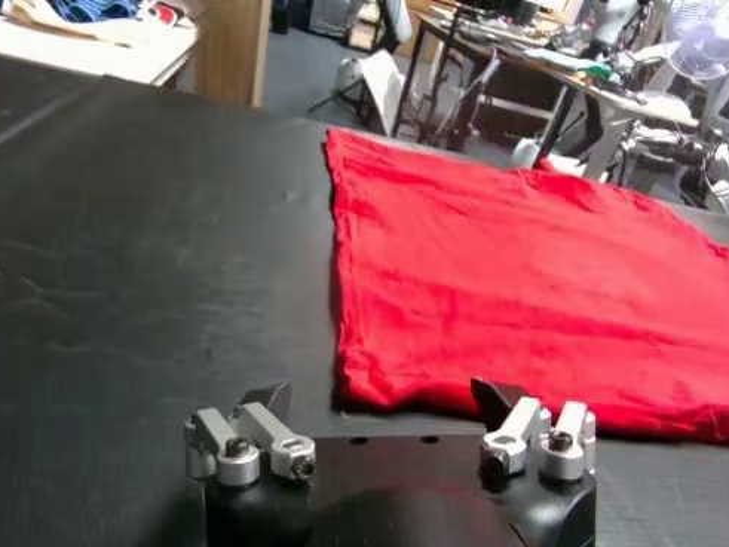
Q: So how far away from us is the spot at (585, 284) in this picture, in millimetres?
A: 418 millimetres.
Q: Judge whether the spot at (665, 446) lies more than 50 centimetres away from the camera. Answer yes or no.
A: No.
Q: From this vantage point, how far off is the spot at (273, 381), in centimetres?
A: 25.4 centimetres.
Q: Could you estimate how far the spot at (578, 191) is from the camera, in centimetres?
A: 60.7 centimetres.
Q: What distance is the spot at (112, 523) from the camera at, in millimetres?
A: 178 millimetres.
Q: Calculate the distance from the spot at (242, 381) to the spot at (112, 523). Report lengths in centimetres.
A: 8.5 centimetres.
